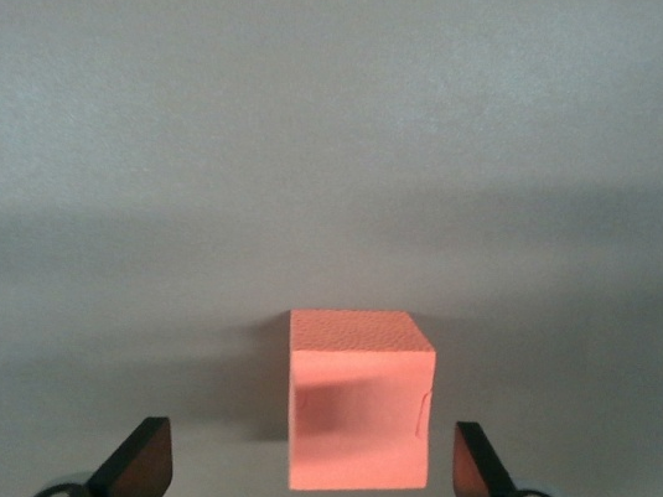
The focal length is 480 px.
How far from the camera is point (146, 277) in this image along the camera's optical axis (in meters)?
0.232

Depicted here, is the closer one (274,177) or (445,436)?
(274,177)

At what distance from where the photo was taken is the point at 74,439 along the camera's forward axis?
0.243 metres

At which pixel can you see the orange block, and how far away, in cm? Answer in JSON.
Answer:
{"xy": [358, 398], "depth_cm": 18.7}

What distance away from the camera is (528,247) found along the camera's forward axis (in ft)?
0.791

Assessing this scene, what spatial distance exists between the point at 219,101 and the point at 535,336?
0.646ft

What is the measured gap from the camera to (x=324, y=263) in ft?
0.774

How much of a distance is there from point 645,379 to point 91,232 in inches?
11.77

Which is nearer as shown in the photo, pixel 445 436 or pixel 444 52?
pixel 444 52

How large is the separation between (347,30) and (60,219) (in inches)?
6.25

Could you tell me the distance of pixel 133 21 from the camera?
215mm

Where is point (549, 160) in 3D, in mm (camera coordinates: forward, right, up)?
(235, 108, 43)

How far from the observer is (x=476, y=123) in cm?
23.0

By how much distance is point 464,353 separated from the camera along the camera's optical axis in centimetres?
24.8

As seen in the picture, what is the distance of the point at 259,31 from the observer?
21.8 centimetres

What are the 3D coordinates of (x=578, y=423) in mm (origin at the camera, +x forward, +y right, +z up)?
(259, 137, -97)
